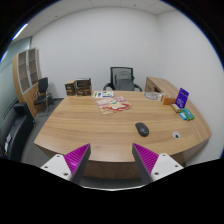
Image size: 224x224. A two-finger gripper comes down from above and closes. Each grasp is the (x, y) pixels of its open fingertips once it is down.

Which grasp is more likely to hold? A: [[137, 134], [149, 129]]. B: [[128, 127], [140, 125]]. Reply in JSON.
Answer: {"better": "A", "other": "finger_hits_object"}

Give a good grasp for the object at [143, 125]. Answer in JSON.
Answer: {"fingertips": [[137, 133], [149, 132]]}

